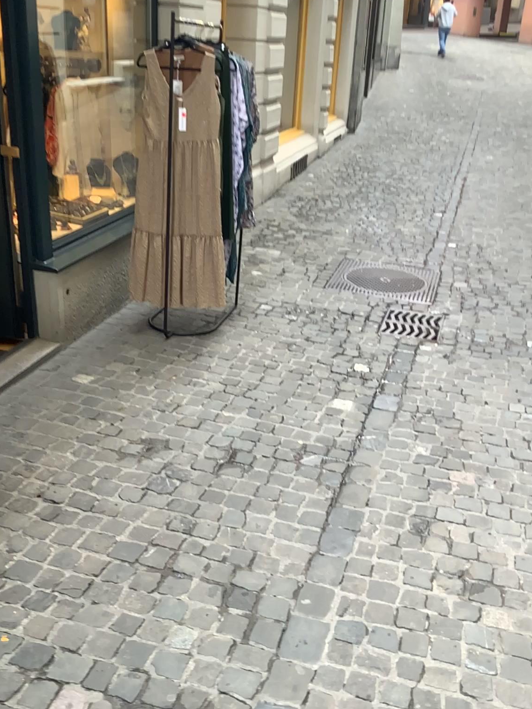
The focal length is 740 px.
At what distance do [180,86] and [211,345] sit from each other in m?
1.40

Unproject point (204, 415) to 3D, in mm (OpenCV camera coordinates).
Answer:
(-287, 283, 3479)

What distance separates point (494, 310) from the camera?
4.86 meters

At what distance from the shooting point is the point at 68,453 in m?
3.11

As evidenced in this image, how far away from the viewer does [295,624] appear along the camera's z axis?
7.42 feet

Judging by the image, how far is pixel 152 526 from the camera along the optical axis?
267 cm

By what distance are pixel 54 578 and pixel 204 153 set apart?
2.49m

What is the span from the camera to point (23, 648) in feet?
6.92

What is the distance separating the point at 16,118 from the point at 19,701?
2.74 m

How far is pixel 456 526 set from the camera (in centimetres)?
279

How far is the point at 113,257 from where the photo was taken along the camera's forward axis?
14.2 feet

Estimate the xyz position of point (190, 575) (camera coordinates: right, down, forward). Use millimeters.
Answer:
(-247, 726, 2442)

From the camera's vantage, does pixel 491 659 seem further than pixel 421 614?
No

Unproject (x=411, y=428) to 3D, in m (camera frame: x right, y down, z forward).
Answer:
(0.69, 0.35, 3.51)

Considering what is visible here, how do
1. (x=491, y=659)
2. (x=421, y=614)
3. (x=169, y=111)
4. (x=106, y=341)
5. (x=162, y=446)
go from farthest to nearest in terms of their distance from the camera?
1. (x=106, y=341)
2. (x=169, y=111)
3. (x=162, y=446)
4. (x=421, y=614)
5. (x=491, y=659)

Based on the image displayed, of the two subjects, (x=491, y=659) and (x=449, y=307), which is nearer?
(x=491, y=659)

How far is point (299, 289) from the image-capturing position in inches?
194

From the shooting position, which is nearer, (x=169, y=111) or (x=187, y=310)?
(x=169, y=111)

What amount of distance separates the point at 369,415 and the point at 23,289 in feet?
6.36

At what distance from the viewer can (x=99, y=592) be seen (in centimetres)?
234

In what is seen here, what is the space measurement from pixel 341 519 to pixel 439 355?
5.79 feet

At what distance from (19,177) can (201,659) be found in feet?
8.63

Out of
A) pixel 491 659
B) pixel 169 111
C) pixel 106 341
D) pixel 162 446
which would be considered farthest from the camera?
pixel 106 341
